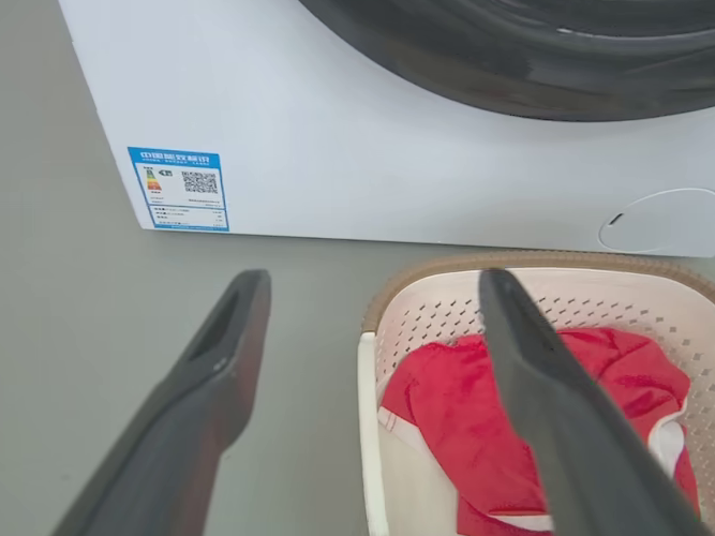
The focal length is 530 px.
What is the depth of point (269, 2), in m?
0.33
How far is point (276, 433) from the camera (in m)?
0.45
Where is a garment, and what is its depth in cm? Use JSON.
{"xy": [440, 405], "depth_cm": 45.3}
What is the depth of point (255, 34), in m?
0.35
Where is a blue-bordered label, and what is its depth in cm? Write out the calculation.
Position in the image: (177, 175)
Edge pixels: (141, 187), (224, 191)
Size in the image = sqrt((224 - 141)^2 + (191 - 187)^2) = 83 px
True size: about 7.2 cm
Depth = focal length * true size / size in the image = 530 * 7.2 / 83 = 46.0 cm
